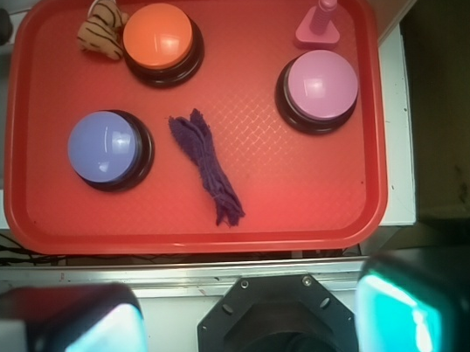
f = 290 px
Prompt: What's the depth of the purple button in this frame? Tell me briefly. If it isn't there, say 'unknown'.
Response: Maybe 26.3 cm.

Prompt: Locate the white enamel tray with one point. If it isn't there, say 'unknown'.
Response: unknown

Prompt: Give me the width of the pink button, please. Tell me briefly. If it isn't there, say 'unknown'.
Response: Around 6.8 cm across.

